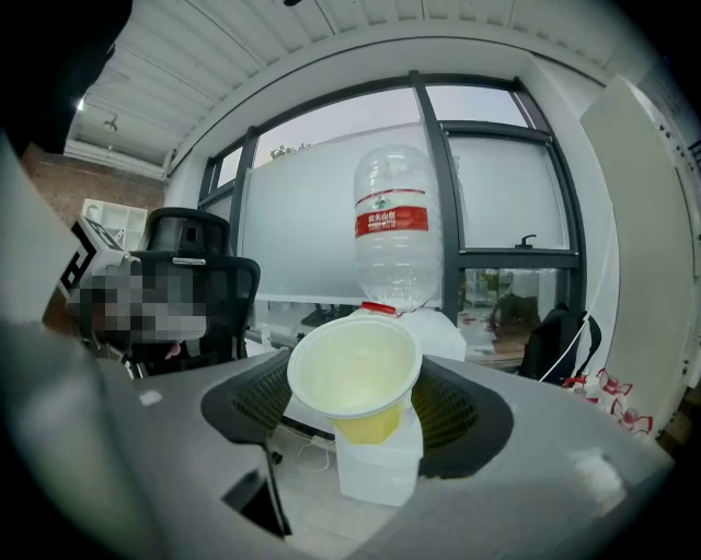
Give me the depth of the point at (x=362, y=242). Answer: about 399 millimeters
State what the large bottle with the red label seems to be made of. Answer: Clear plastic
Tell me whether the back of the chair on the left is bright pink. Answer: No, the back of the chair is black.
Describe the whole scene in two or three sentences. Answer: A gripper with dark, textured pads holds a pale cup with a yellow lower part in a bright room. Behind it, a large clear water bottle with a red label sits upside down on a white dispenser in front of dark-framed windows. A black mesh chair is on the left, and a black bag and some items with red parts are near the wall on the right.
